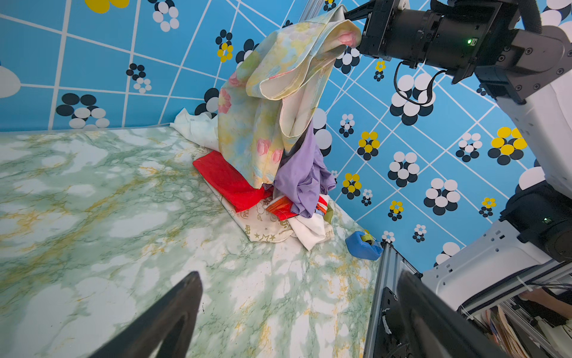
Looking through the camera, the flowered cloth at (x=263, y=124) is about 356 mm away.
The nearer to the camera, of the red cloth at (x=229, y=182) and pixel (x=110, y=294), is pixel (x=110, y=294).
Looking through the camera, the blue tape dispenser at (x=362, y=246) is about 603 mm away.
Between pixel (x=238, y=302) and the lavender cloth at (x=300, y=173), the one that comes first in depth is pixel (x=238, y=302).
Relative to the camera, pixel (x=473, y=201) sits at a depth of 623 mm.
